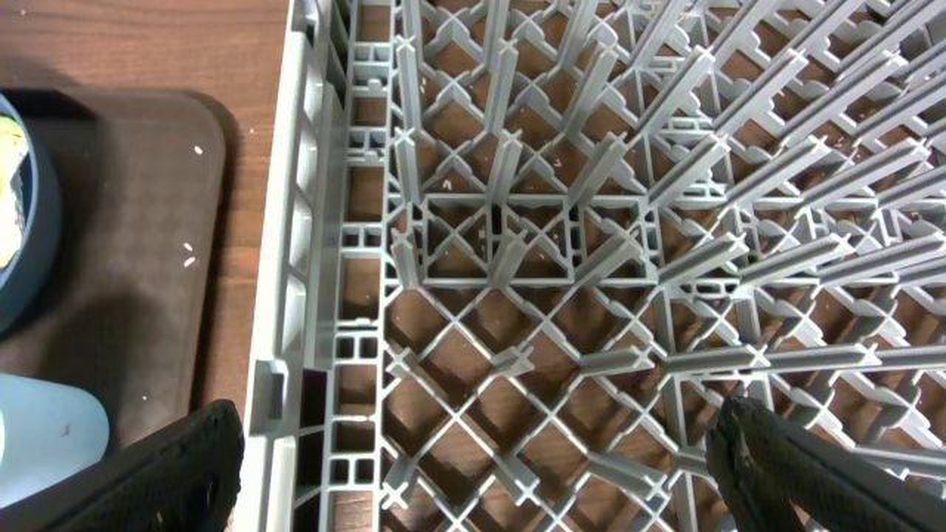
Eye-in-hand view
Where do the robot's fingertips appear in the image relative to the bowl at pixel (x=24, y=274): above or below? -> below
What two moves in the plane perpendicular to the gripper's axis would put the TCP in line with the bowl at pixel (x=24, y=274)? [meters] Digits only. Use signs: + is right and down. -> -0.237, 0.039
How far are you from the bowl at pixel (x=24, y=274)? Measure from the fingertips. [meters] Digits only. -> 0.285
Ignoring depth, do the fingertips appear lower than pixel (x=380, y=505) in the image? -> no
